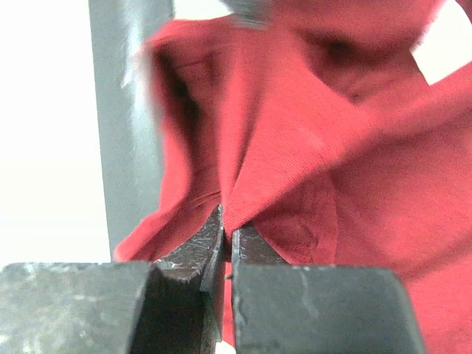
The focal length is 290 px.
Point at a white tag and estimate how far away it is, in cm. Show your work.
Pixel: (441, 51)
Endpoints: (430, 22), (459, 69)
Size in pixels = sqrt((459 - 430)**2 + (69 - 22)**2) = 55 px
Actual size ~ 2.8 cm
Distance from the camera = focal length * actual size / size in pixels = 290 * 2.8 / 55 = 14.8 cm
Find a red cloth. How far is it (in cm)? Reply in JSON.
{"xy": [307, 123], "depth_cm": 11.7}
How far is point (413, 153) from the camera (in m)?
0.186
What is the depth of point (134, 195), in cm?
31.5
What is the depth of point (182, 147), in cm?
21.2
